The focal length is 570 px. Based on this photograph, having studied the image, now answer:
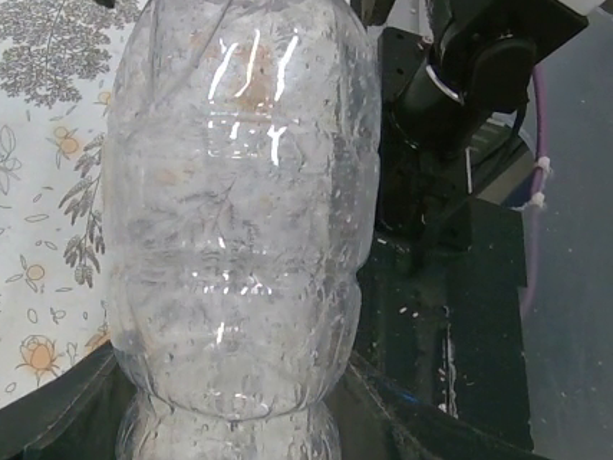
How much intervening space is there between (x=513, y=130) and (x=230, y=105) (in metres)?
0.43

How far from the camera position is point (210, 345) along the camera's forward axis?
0.09 meters

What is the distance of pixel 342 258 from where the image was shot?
0.10 m

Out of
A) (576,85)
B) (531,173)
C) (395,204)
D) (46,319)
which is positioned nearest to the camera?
(46,319)

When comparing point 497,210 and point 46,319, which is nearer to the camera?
point 46,319

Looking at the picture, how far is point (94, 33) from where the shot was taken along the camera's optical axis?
1.289 ft

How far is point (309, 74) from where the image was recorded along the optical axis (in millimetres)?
104

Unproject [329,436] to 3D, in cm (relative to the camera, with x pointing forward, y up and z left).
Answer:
(10.8, -4.0, -0.5)

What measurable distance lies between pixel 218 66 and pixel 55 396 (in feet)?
0.22

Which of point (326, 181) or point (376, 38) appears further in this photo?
point (376, 38)

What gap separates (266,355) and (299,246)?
0.78 inches

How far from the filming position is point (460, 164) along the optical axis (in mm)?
439

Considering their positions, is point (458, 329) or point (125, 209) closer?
point (125, 209)

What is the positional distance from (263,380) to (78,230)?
0.834 feet

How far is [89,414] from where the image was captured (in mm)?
96

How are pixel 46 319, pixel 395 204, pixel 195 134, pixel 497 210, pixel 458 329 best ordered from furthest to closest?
1. pixel 497 210
2. pixel 395 204
3. pixel 458 329
4. pixel 46 319
5. pixel 195 134

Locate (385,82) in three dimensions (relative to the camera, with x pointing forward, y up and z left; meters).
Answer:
(0.455, 0.112, -0.059)

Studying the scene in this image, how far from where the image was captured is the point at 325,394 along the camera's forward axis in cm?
10.6

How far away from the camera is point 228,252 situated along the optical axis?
0.10 metres

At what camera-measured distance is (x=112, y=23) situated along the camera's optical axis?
403 millimetres

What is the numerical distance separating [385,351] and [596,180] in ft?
0.87

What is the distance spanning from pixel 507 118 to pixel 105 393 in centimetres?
45.6

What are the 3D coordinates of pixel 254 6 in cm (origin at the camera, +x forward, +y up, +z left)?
(10.7, 4.1, 1.0)
